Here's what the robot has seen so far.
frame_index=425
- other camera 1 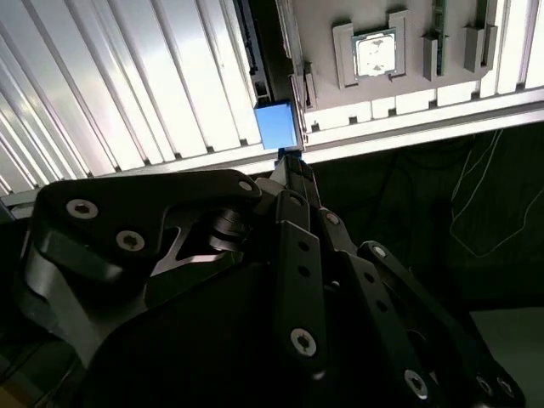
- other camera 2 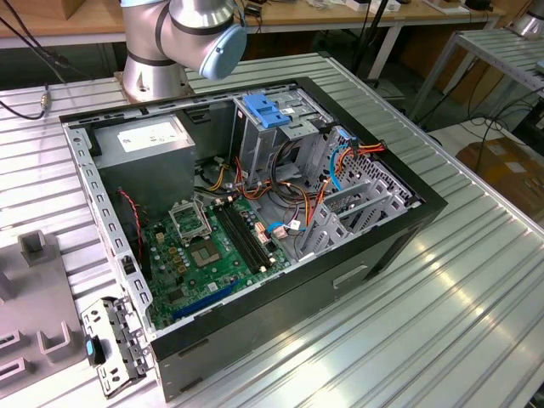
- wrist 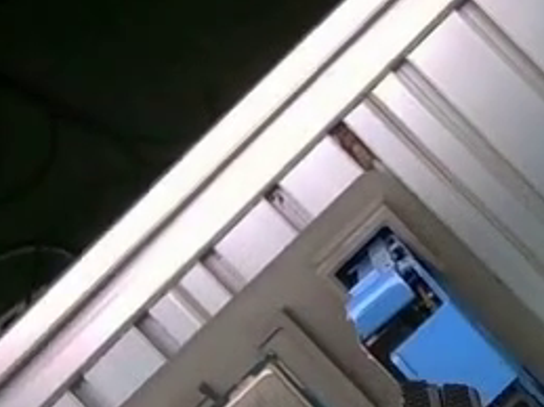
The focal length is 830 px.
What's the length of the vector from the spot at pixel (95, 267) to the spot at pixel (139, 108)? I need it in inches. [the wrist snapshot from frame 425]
~33.7 inches.
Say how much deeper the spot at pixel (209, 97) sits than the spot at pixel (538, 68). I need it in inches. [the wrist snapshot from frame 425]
~33.3 inches.
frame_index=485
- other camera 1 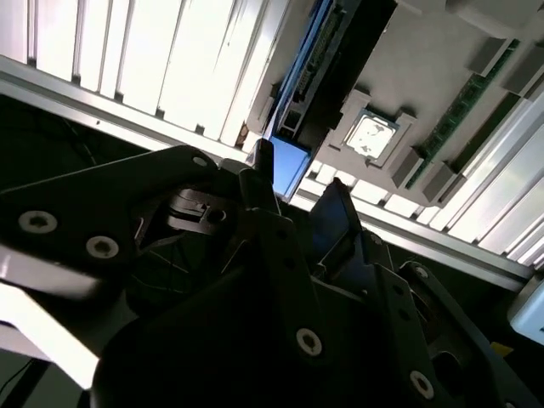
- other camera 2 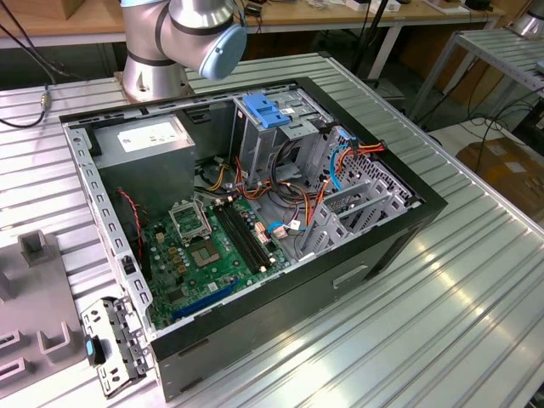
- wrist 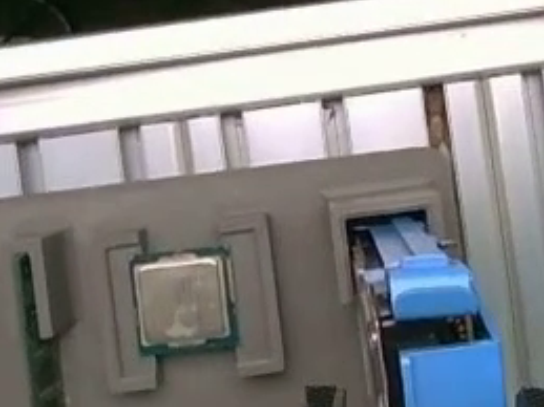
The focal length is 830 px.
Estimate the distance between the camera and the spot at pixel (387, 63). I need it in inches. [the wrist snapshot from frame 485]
~12.6 inches.
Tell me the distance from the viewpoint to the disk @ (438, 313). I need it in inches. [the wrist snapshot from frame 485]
~6.8 inches.
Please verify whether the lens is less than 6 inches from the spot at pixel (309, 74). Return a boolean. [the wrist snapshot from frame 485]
False
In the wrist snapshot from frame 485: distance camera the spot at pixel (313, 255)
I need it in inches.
~12.7 inches.
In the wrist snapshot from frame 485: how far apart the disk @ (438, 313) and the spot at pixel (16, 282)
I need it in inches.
~7.2 inches.
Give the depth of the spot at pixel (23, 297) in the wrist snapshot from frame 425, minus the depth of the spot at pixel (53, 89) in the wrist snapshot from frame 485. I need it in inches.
36.2 inches.
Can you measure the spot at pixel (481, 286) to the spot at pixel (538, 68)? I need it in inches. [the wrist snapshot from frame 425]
~4.0 inches.
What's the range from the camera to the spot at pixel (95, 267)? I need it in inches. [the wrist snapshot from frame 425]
~15.1 inches.
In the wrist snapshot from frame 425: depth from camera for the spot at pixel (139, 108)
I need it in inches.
~47.9 inches.
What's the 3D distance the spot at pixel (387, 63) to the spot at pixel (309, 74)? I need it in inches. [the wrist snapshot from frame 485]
~1.2 inches.
